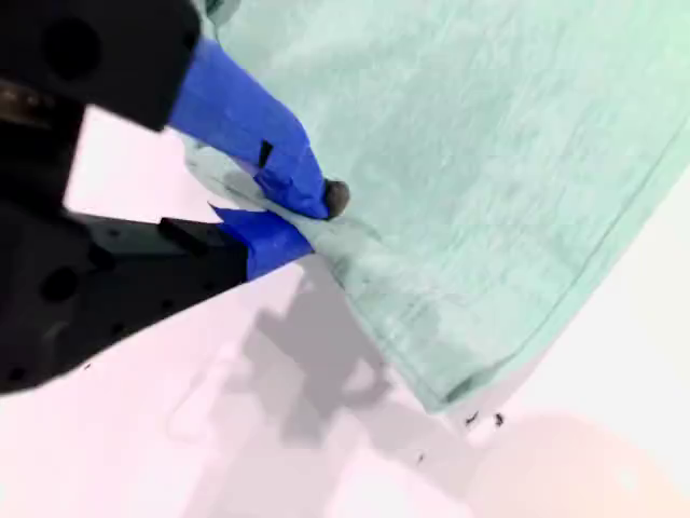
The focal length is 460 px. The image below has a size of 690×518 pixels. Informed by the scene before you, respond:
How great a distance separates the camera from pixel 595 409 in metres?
0.109

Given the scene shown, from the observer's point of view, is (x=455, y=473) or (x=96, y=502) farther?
(x=96, y=502)

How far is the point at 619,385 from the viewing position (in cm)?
10.8

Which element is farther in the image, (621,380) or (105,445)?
(105,445)

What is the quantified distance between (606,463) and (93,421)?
0.185 metres

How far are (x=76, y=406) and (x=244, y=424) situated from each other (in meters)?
0.090

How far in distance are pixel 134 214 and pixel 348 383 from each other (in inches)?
5.26

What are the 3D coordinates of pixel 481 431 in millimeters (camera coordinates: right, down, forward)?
(29, 51, 120)

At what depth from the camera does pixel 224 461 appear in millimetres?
158

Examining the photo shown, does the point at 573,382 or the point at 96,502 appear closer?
the point at 573,382

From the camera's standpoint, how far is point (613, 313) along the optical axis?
0.111 meters

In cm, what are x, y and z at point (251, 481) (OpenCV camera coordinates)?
(-3.7, 8.1, 15.1)

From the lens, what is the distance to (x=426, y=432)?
0.126 metres

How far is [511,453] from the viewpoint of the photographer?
0.115 m

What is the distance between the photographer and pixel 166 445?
0.563 feet

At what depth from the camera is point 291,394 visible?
15.0 cm

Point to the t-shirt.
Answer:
(464, 162)

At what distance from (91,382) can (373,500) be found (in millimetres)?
135
